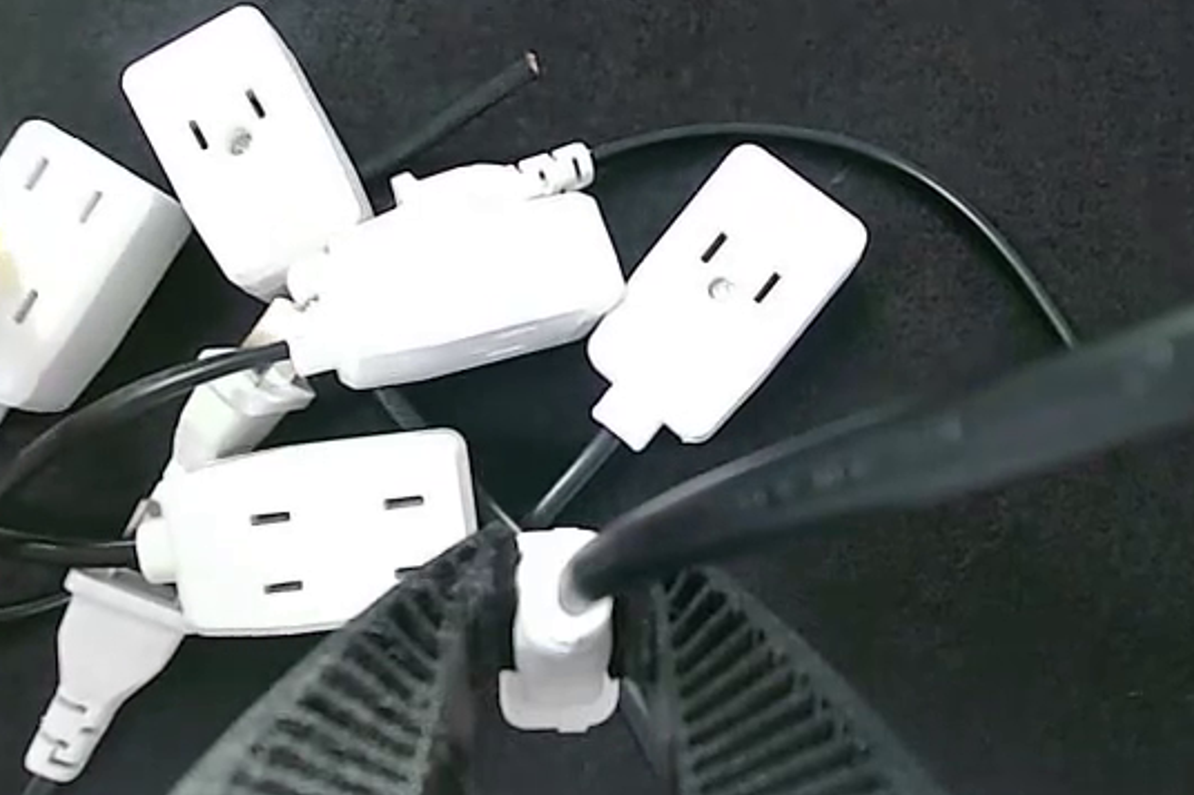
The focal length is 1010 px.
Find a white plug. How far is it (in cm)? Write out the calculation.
Location: (760, 250)
Opposite edges: (613, 433), (810, 186)
Size in pixels = √((810 − 613)² + (433 − 186)²) = 316 px
Real size ≈ 5.6 cm
Distance = focal length × real size ÷ size in pixels = 1010 × 5.6 ÷ 316 = 17.9 cm
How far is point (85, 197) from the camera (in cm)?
18.5
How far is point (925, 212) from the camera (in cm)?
19.9
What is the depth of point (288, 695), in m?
0.098
